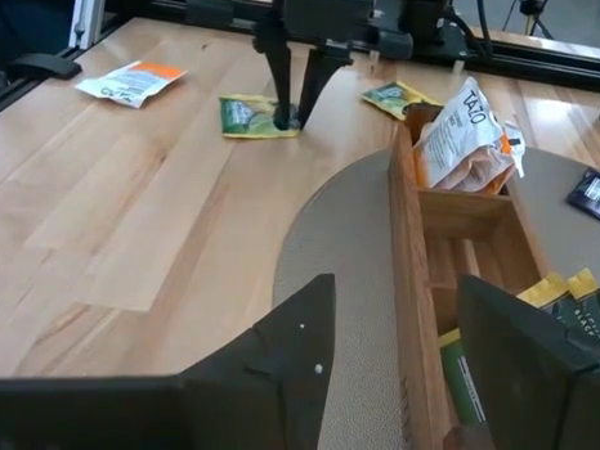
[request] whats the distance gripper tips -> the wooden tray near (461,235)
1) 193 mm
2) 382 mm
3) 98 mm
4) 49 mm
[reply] 1)
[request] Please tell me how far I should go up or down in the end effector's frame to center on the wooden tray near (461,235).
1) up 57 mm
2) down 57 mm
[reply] 2)
